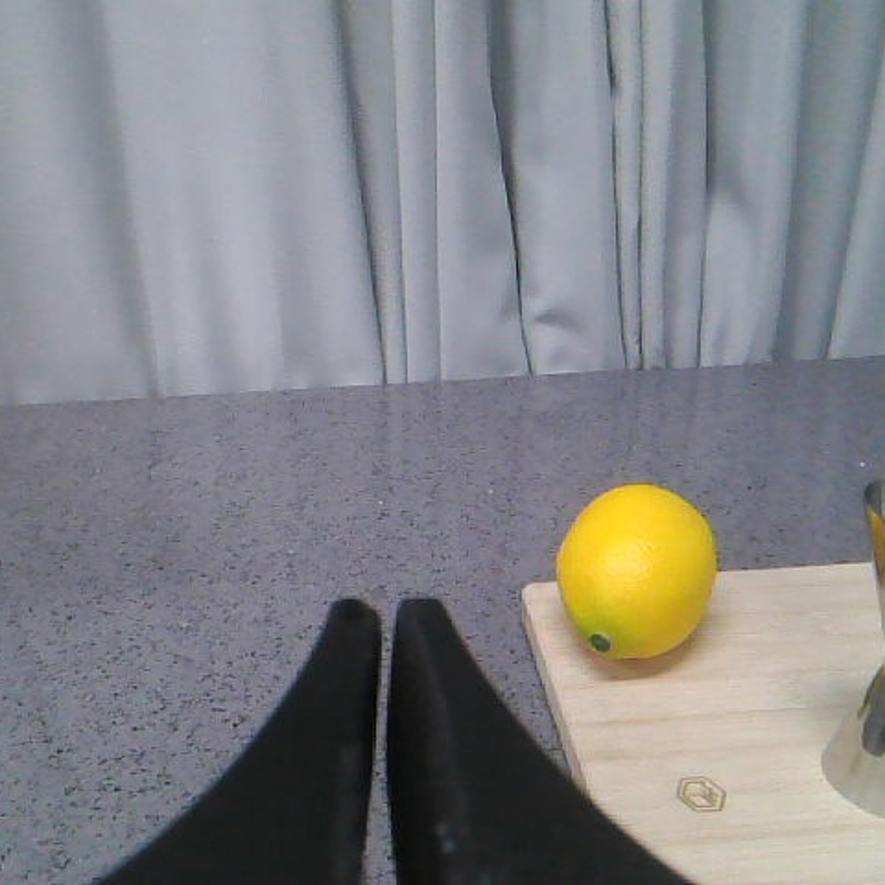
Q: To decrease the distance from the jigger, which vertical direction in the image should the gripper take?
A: down
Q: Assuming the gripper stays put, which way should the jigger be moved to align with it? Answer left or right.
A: left
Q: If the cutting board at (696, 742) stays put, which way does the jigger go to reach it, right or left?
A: left
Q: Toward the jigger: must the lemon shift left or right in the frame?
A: right
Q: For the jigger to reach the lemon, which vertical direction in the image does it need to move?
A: up
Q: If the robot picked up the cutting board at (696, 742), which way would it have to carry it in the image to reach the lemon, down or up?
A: up
